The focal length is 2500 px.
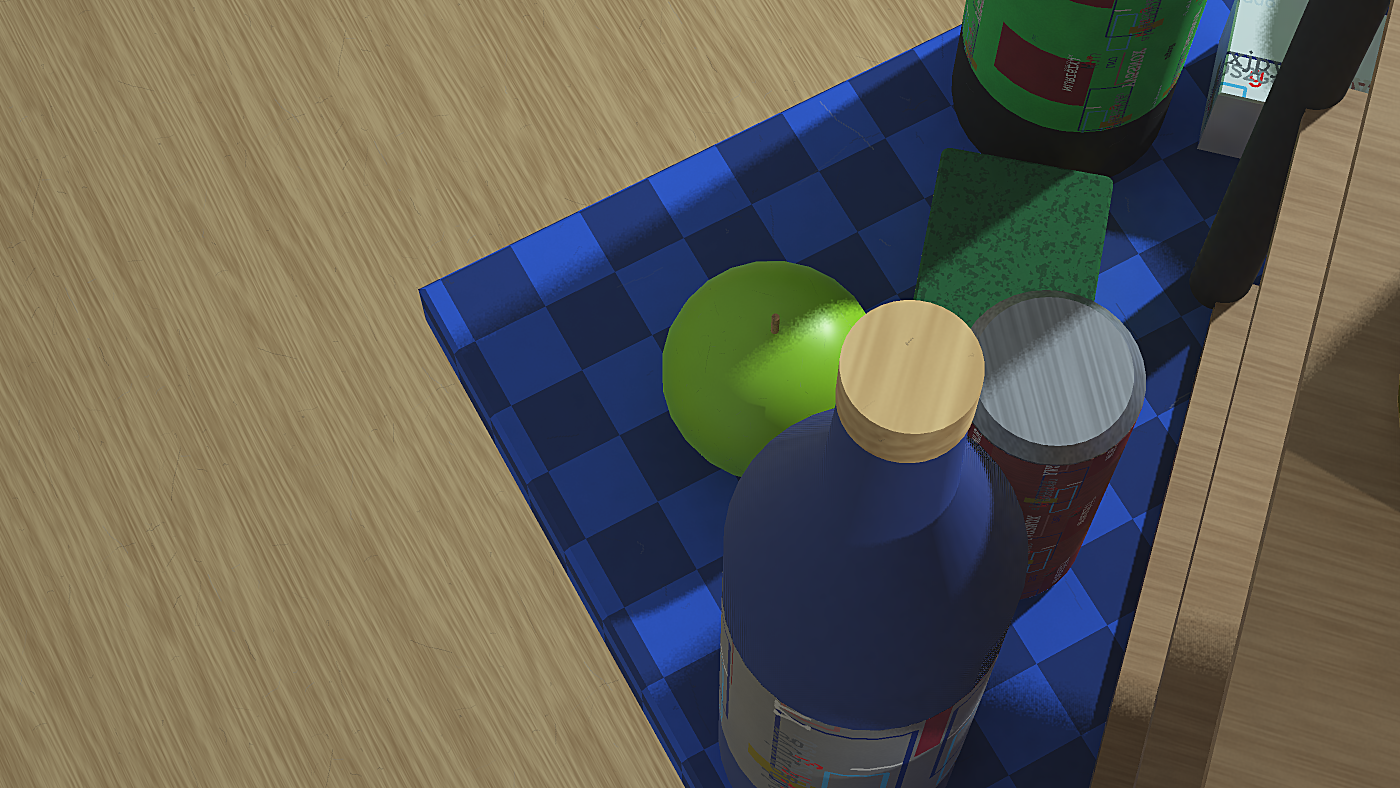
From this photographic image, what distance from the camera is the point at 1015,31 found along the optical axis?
79.1 cm

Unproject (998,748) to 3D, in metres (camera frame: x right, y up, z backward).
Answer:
(0.095, -0.112, -0.792)

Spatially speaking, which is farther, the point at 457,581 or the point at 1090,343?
the point at 457,581

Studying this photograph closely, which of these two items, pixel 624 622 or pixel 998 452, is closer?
pixel 998 452

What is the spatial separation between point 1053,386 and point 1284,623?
0.18 meters

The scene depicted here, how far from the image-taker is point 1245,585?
66.4 cm

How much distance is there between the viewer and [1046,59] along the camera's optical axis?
0.79 metres

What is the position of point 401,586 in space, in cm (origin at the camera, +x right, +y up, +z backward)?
(-20.1, -13.0, -168.2)

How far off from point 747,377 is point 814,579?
192mm

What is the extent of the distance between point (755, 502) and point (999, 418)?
0.11 meters

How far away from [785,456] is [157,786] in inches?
44.08

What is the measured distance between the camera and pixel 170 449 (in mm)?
1719

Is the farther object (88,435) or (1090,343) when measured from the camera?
(88,435)

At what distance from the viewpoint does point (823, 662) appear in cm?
60.3

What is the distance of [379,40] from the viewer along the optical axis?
6.038 ft

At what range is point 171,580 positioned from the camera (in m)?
1.68

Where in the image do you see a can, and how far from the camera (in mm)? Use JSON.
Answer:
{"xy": [1056, 415], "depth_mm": 690}

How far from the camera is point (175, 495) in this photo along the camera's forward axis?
5.598 ft
